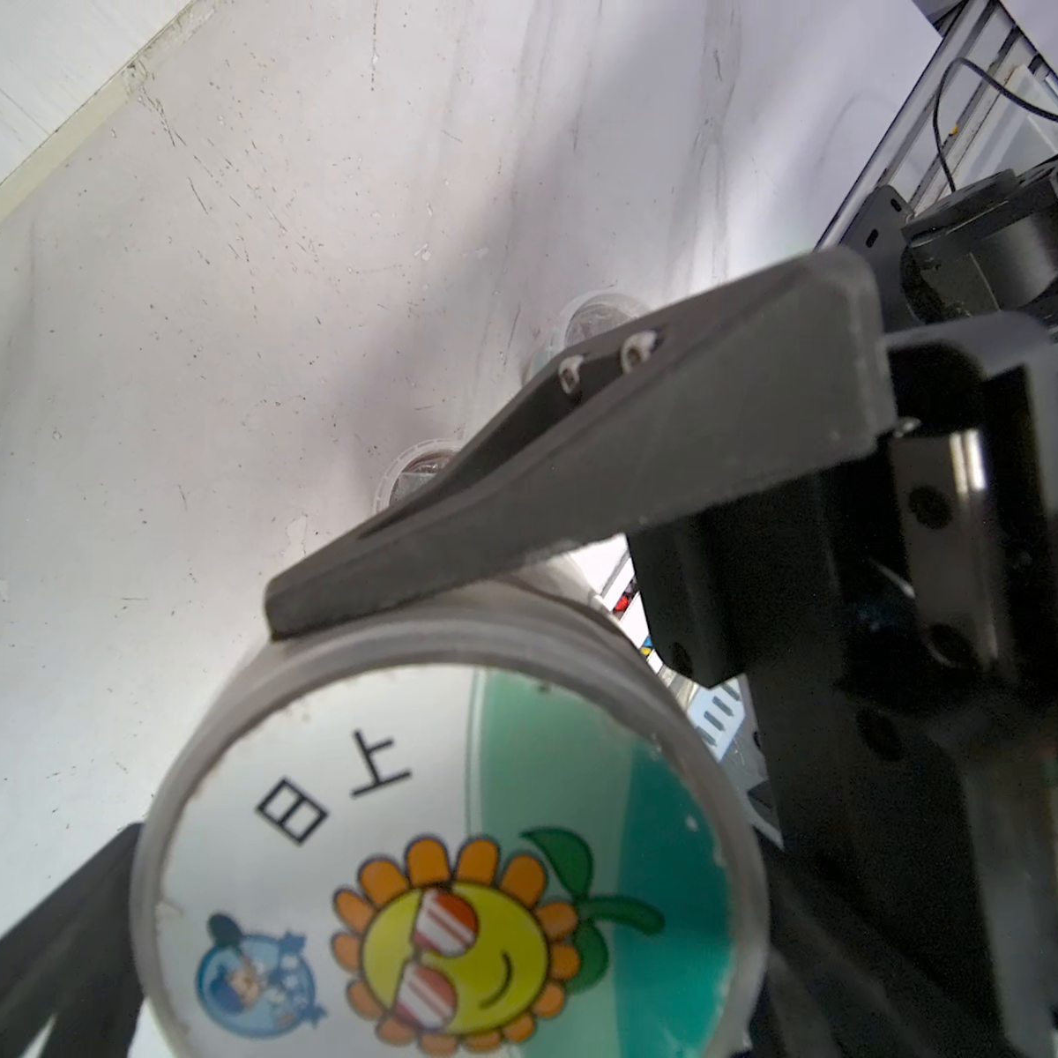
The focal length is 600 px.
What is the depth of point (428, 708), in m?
0.072
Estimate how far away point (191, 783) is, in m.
0.074
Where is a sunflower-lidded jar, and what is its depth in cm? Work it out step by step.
Location: (452, 857)
Endpoints: (148, 819), (746, 819)
Apparent span = 746 - 148 = 598 px
Actual span: about 7.6 cm
Depth = focal length * actual span / apparent span = 600 * 7.6 / 598 = 7.6 cm
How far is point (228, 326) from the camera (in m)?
0.330
